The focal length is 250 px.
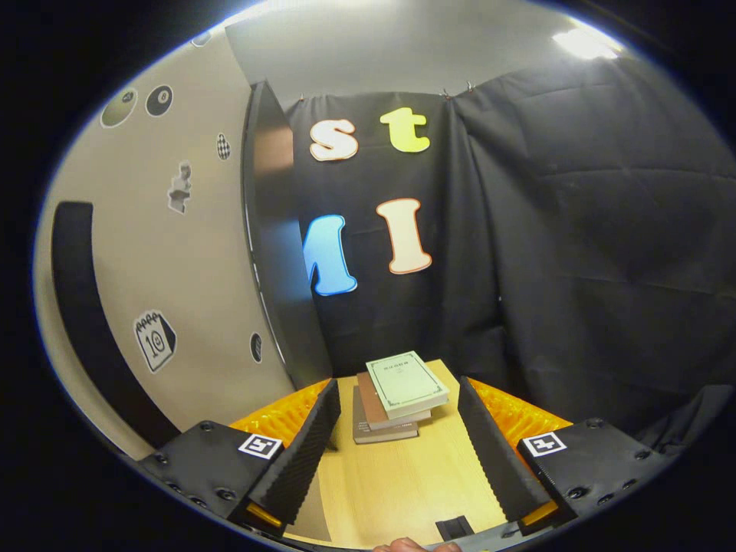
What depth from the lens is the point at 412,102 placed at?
2.738 feet

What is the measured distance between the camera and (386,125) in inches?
32.62

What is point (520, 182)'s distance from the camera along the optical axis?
0.645 meters

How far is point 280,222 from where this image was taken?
0.477 meters

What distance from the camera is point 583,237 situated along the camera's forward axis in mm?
490

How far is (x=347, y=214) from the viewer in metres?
0.814

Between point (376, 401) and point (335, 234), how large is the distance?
0.596 metres

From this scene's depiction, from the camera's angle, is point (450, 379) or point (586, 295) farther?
point (450, 379)

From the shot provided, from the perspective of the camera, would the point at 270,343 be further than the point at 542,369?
No

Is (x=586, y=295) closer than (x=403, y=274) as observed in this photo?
Yes

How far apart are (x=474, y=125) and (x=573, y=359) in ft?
3.451

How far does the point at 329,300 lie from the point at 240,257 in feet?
1.711

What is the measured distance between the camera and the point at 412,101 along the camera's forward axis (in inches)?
32.84

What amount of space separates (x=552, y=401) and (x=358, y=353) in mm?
768

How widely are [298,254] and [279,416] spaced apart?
0.566 metres

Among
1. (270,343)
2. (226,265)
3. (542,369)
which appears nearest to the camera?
(226,265)

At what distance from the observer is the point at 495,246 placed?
77.2 cm

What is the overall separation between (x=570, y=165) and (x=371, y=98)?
0.866 metres

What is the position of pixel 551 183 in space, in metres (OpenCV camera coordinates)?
(0.553, -0.334, 0.544)

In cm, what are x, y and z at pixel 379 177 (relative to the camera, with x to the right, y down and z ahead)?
(3.5, -41.0, 83.1)

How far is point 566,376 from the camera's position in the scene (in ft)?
1.800

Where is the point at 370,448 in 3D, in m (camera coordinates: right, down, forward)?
(-0.010, 0.482, 0.461)

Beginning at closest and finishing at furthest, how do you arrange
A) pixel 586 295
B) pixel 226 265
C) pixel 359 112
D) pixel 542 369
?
pixel 226 265 → pixel 586 295 → pixel 542 369 → pixel 359 112
